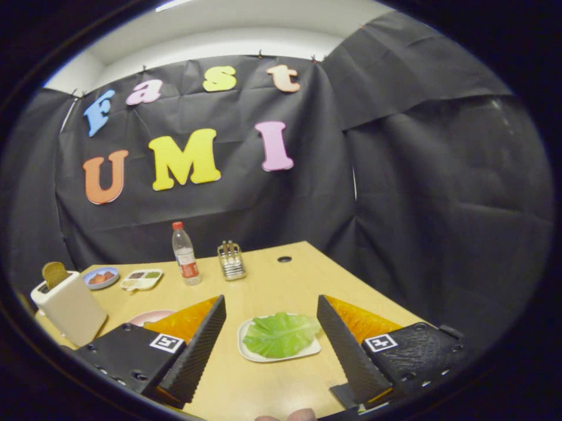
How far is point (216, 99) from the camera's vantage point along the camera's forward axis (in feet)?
2.636

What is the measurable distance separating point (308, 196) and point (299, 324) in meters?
0.807

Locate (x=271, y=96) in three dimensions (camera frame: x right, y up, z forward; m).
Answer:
(-0.049, 0.747, 0.880)

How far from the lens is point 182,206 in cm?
82.9

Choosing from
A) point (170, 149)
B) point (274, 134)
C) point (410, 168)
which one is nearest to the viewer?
point (410, 168)

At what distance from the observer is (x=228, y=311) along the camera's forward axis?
382 mm

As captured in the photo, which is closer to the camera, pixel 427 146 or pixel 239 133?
pixel 427 146

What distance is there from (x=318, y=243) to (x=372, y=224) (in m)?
0.328

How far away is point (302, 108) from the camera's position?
91.2 centimetres

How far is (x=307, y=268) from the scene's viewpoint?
0.597 meters

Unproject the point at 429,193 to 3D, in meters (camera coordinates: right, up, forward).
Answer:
(0.554, 0.077, 0.533)

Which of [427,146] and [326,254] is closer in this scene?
[427,146]

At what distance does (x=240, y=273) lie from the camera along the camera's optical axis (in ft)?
1.852

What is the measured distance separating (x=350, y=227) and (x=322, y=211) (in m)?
0.212

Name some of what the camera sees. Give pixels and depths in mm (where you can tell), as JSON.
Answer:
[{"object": "pink plate", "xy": [148, 317], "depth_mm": 285}, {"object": "white toaster", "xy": [69, 307]}, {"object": "red cap", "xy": [178, 225], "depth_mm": 507}, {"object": "white divided dish", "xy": [142, 279], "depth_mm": 505}, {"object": "small metal rack", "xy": [231, 261], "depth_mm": 567}, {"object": "green lettuce leaf", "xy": [281, 334], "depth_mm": 258}]

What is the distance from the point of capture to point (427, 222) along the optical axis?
55.9 centimetres

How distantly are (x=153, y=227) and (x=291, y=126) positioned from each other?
935 mm

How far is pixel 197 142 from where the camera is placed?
32.19 inches
